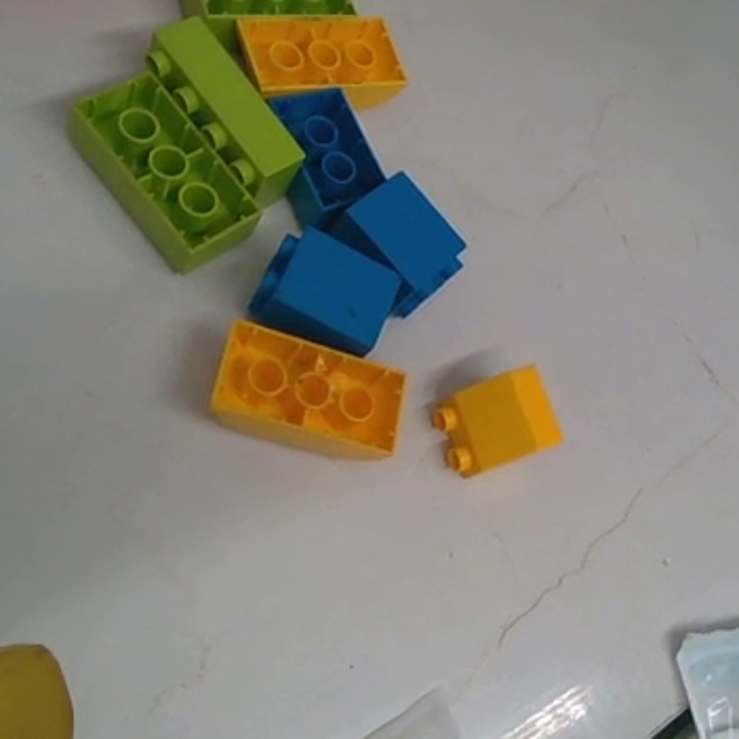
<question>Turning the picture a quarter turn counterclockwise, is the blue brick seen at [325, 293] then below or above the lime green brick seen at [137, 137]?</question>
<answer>Above</answer>
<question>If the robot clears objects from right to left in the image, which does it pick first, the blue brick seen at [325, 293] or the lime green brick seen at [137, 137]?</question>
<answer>The blue brick</answer>
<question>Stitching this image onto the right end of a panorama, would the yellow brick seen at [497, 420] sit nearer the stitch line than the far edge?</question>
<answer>No</answer>
